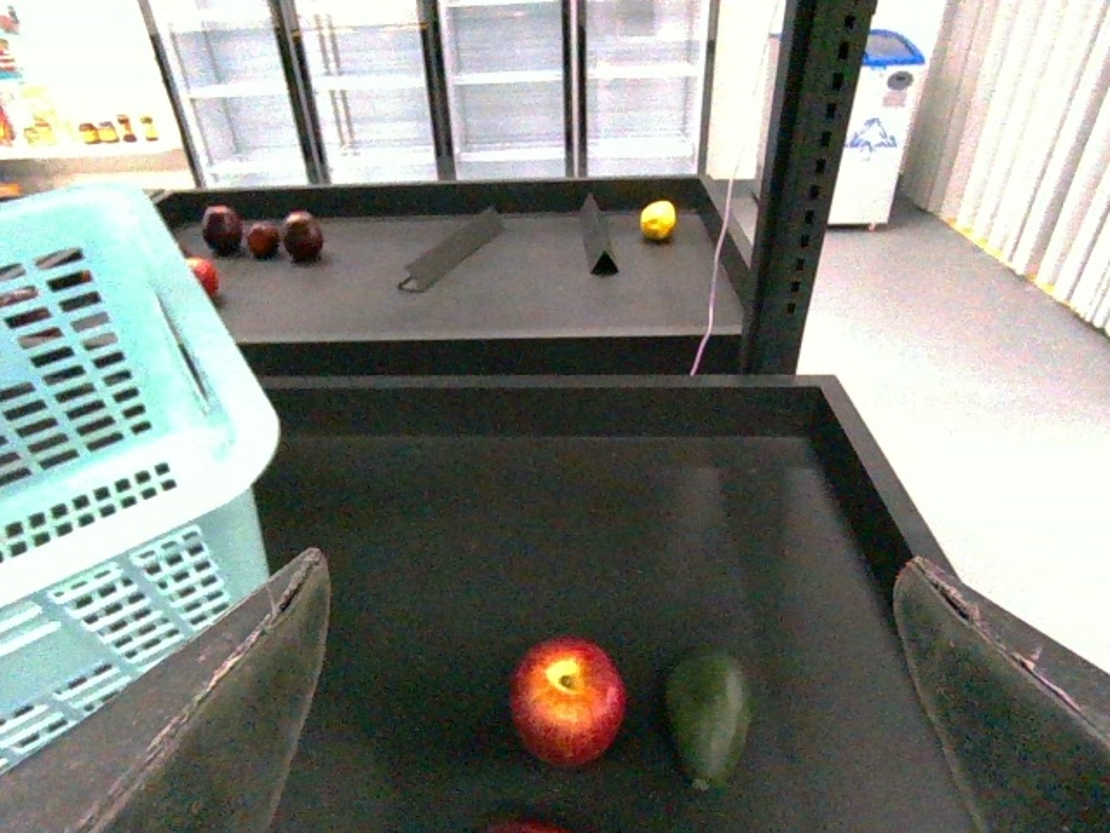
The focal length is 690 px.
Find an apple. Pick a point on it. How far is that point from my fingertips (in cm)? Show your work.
Where the fingertips would meet: at (609, 580), depth ≈ 10.0 cm
Apple: at (568, 700), depth ≈ 45.5 cm
Forward = object depth − fingertip depth = 45.5 − 10.0 = 35.5 cm
Right of the fingertips ≈ 0.0 cm
Down from the fingertips ≈ 15.9 cm
Distance = √(forward² + right² + down²) = √(35.5² + 0.0² + 15.9²) = 38.9 cm
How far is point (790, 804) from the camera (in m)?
0.448
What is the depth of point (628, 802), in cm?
45.1
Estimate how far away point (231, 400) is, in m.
0.286
